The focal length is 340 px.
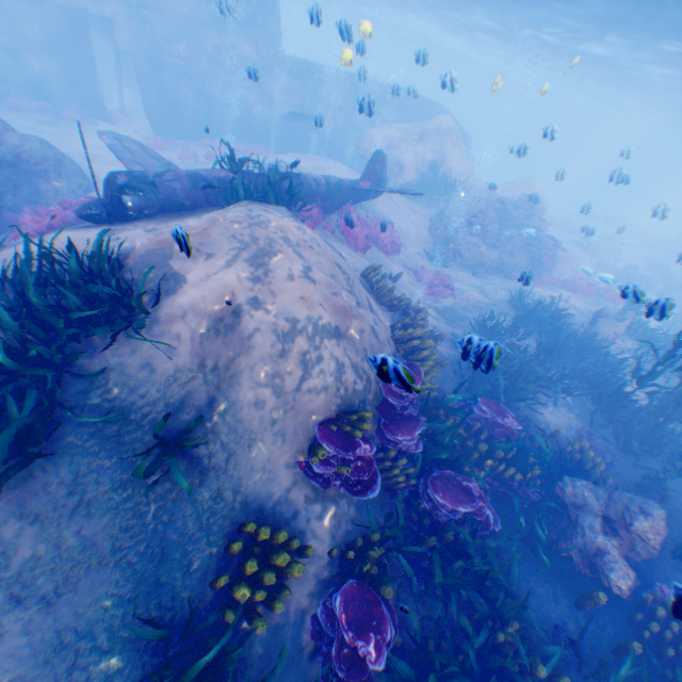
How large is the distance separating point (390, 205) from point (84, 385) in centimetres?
1655

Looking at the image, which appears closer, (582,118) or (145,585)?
(145,585)

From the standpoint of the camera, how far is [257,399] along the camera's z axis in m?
5.38

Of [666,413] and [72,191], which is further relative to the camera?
[72,191]

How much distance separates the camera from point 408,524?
20.9 feet

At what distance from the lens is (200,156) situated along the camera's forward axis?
21125 mm

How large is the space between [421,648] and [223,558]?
10.2ft

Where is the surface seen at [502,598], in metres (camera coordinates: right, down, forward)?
(2.74, 4.36, 5.78)

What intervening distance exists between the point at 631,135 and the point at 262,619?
357 feet

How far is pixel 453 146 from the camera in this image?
23938 millimetres

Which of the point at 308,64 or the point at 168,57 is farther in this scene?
the point at 308,64

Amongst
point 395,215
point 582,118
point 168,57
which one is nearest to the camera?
point 395,215

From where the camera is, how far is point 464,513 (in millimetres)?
6336

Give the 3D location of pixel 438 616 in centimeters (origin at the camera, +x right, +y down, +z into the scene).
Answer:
(152, 429, 531)

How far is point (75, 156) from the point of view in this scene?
1630 centimetres

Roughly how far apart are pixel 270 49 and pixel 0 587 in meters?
30.0

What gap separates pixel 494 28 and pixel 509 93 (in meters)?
57.5

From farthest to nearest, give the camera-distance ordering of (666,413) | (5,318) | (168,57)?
1. (168,57)
2. (666,413)
3. (5,318)

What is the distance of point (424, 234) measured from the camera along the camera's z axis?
19.5m

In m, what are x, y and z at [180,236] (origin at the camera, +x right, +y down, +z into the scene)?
(-1.41, -0.92, 3.00)

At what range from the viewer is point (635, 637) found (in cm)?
596

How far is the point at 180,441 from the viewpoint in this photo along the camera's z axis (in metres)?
4.47

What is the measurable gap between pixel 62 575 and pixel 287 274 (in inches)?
197
